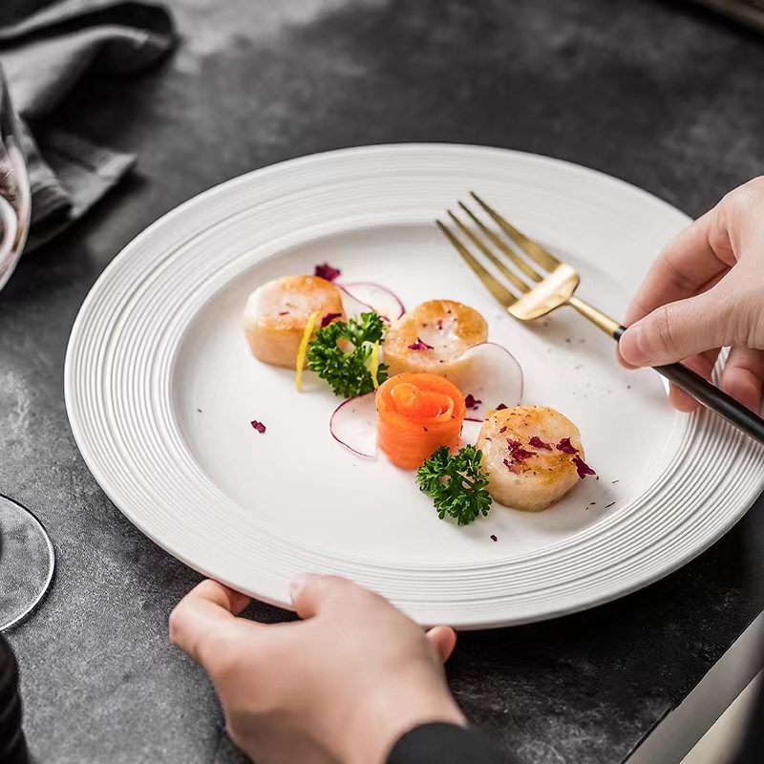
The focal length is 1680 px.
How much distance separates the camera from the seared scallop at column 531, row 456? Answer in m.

0.637 meters

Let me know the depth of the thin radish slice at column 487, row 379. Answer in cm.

68.7 centimeters

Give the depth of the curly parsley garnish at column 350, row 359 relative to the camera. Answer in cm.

68.1 centimeters

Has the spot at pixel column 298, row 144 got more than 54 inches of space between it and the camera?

No

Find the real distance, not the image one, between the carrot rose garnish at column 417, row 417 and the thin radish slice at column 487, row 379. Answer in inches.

2.0 inches

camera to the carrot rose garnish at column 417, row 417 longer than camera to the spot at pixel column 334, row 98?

No

